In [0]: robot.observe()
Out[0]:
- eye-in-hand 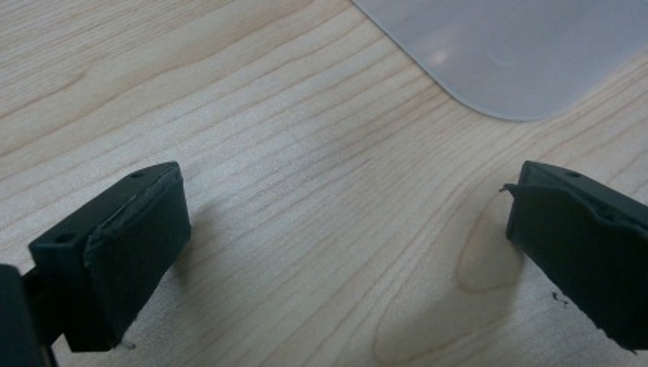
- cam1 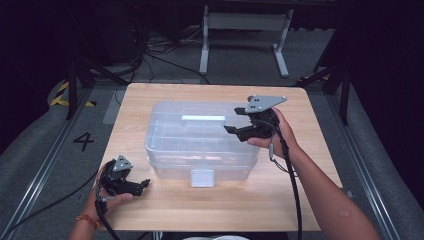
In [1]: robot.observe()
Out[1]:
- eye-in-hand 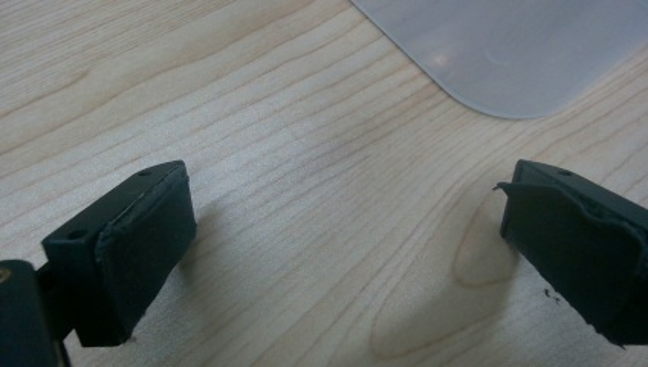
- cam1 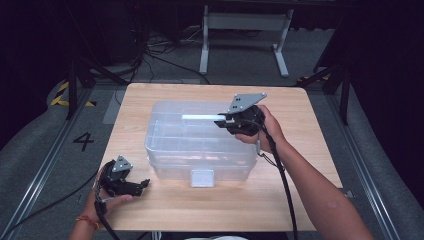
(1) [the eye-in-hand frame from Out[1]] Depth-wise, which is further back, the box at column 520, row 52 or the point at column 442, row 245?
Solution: box at column 520, row 52
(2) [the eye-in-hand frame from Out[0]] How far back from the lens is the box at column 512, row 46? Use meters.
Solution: 0.124
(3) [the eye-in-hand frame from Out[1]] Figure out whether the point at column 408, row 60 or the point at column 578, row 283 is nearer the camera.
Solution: point at column 578, row 283
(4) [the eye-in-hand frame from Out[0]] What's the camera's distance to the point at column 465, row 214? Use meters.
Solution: 0.100
